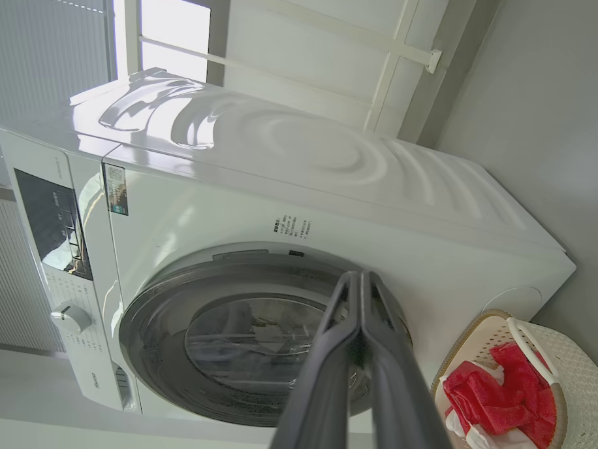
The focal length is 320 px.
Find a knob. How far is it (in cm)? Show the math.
Pixel: (70, 318)
Edge pixels: (60, 304), (82, 331)
Size in the image = √((82 − 60)² + (331 − 304)²) = 35 px
True size ≈ 5.3 cm
Depth = focal length × true size ÷ size in the image = 320 × 5.3 ÷ 35 = 48.5 cm
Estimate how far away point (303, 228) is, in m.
0.421
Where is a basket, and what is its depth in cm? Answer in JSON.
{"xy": [586, 393], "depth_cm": 38.2}
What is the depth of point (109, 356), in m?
0.545
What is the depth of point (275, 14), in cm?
104.4
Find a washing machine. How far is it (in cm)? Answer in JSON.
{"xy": [337, 184], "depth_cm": 48.2}
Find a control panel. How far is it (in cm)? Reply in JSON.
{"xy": [56, 223], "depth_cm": 40.9}
